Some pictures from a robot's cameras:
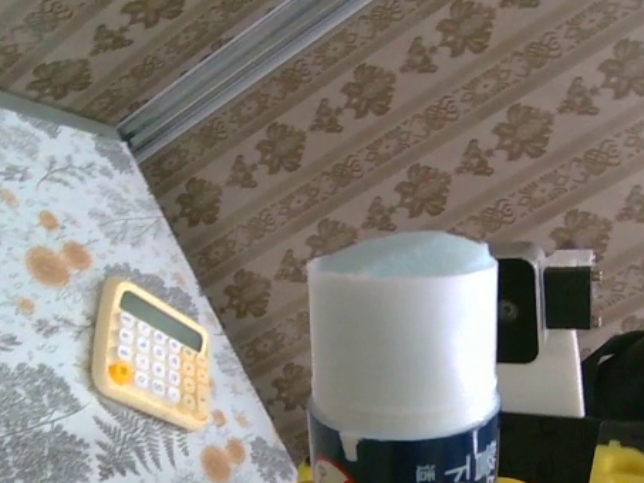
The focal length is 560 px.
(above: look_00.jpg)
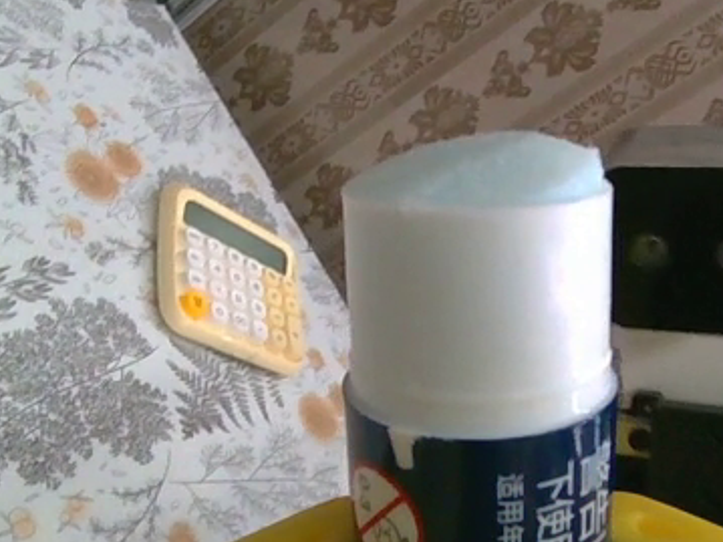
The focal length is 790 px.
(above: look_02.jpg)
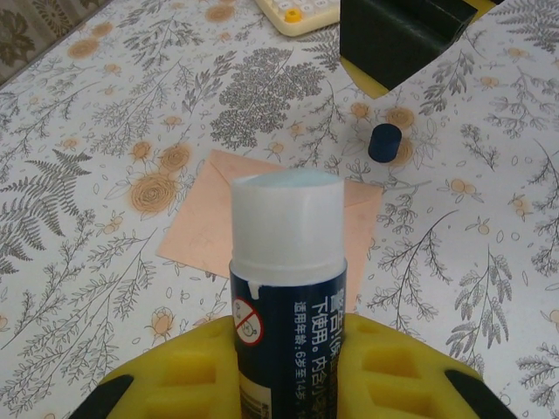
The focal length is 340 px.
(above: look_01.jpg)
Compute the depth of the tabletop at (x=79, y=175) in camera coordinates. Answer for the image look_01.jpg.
The tabletop at (x=79, y=175) is at a depth of 12.9 inches.
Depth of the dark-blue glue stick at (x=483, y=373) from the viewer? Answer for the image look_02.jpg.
Seen from the camera, the dark-blue glue stick at (x=483, y=373) lies at a depth of 2.4 inches.
